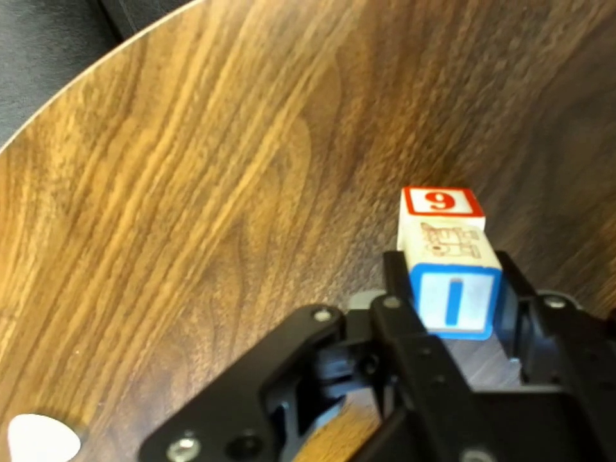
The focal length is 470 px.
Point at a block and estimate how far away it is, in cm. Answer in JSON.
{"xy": [455, 273], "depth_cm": 14.5}
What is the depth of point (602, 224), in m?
0.212
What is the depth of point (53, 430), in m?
0.264
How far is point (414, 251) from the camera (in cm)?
15.5
